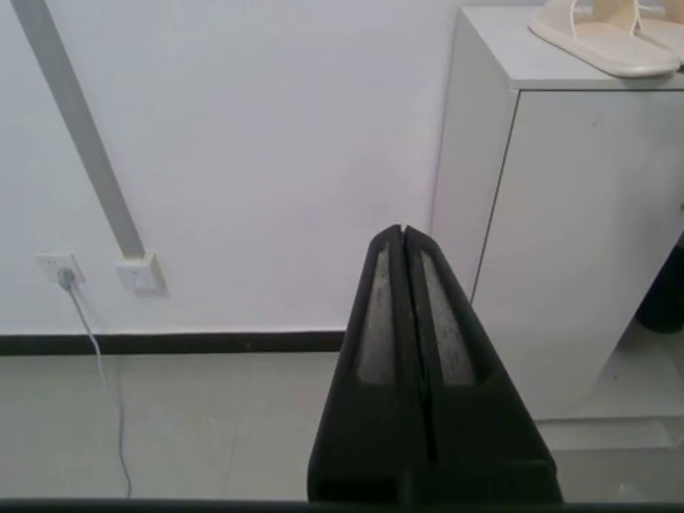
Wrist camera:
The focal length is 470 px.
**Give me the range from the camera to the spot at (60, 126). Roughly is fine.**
579 mm

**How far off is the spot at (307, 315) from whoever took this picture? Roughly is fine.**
801 mm

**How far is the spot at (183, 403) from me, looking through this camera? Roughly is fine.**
789 mm

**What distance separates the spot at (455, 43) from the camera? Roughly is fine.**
510 mm

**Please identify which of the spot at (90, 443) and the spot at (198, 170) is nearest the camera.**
The spot at (198, 170)

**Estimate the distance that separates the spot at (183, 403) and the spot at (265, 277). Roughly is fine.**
266 mm

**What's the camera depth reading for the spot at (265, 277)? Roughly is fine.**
743 mm

